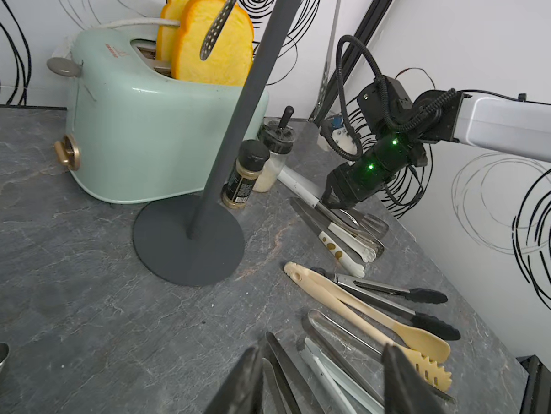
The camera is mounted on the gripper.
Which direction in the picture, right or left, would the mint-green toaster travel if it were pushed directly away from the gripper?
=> left
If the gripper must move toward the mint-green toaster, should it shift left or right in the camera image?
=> left
